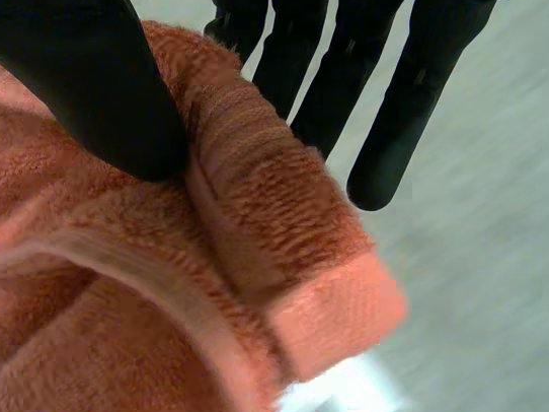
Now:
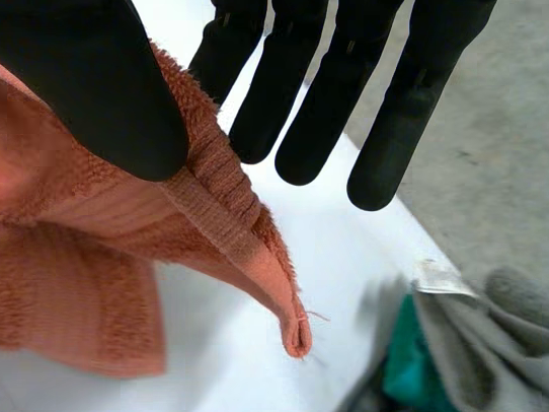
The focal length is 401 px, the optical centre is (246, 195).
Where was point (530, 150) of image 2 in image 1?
[462, 268]
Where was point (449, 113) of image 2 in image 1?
[381, 226]
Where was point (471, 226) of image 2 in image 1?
[413, 345]
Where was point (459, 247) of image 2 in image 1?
[403, 367]
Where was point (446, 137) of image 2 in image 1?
[380, 250]
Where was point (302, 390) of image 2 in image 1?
out of view
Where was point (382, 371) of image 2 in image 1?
out of view
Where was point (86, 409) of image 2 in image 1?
out of view
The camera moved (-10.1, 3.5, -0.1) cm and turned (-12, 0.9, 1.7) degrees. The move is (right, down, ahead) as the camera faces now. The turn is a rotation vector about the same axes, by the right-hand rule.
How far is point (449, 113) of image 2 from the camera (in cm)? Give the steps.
In image 1: (381, 226)
Lens distortion: small
Without the rotation = (381, 226) rotated by (12, -0.9, -1.7) degrees = (375, 138)
Disparity in x = 375 - 449 = -74 px
Pixels from centre = 375 - 246 = 129 px
Depth = (focal length * move right - pixels from centre * move ahead) / disparity = (401 * (-10.1) - 129 * (-0.1)) / (-74) = (-4050.1 - (-12.9)) / (-74) = -4037.2 / (-74) = 54.6 cm
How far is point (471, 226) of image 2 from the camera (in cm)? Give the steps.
In image 1: (413, 345)
Lens distortion: small
Without the rotation = (413, 345) rotated by (12, -0.9, -1.7) degrees = (400, 250)
Disparity in x = 400 - 471 = -71 px
Pixels from centre = 400 - 246 = 154 px
Depth = (focal length * move right - pixels from centre * move ahead) / disparity = (401 * (-10.1) - 154 * (-0.1)) / (-71) = (-4050.1 - (-15.4)) / (-71) = -4034.7 / (-71) = 56.8 cm
